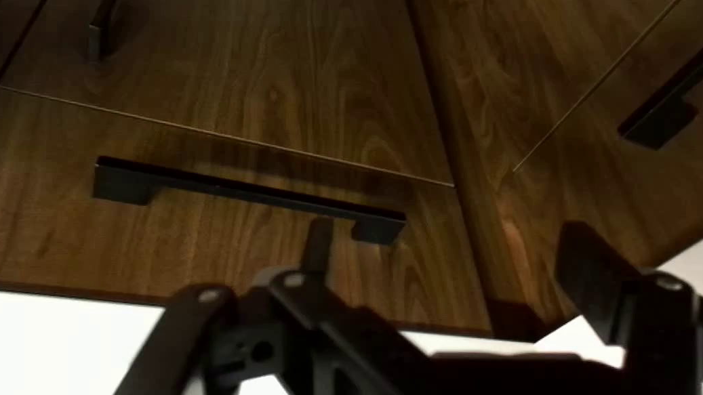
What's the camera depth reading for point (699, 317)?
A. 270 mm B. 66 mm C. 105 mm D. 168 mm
C. 105 mm

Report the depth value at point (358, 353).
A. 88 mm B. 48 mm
A. 88 mm

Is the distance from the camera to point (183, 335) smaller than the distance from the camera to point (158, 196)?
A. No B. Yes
B. Yes

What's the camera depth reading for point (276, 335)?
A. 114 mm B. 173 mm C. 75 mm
A. 114 mm

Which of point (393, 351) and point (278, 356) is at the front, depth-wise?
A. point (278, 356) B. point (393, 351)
B. point (393, 351)

